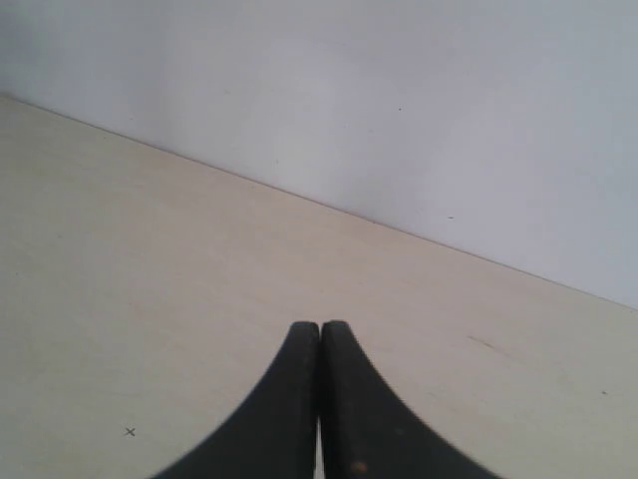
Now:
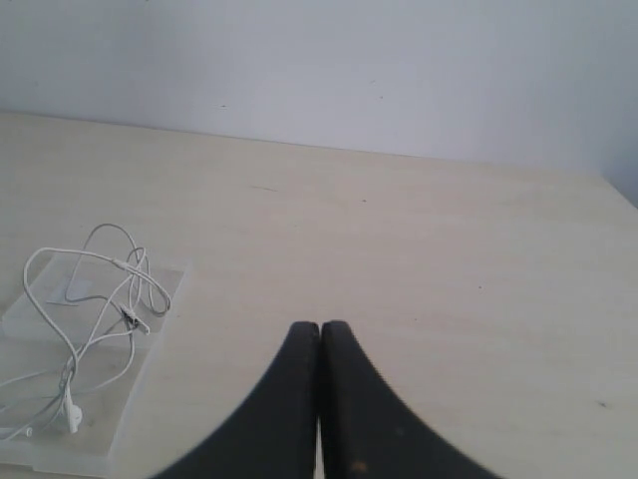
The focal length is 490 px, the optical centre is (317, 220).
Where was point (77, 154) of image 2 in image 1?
[300, 251]
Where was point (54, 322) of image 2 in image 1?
out of view
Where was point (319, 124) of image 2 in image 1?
[554, 261]
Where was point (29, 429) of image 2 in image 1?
out of view
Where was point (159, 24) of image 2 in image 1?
[402, 137]
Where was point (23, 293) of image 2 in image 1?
hidden
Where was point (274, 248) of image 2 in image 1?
[484, 451]
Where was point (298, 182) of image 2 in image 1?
[519, 340]
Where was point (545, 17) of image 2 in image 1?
out of view
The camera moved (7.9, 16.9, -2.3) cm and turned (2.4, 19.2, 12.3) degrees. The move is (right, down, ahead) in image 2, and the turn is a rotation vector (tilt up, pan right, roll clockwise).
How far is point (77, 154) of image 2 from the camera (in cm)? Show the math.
In image 1: (300, 251)
Lens distortion: small
Corrected for the turn = (300, 251) rotated by (-2.4, -19.2, -12.3) degrees = (138, 296)
Disparity in y = 296 - 154 = 142 px
Pixels from centre = 296 - 220 = 76 px
Depth = (focal length × move down - pixels from centre × move ahead) / disparity = (490 × 16.9 - 76 × (-2.3)) / 142 = (8281 - (-174.8)) / 142 = 8455.8 / 142 = 59.5 cm
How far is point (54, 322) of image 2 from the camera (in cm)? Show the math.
In image 1: out of view, so can't triangulate
Estimated depth ≈ 36.1 cm
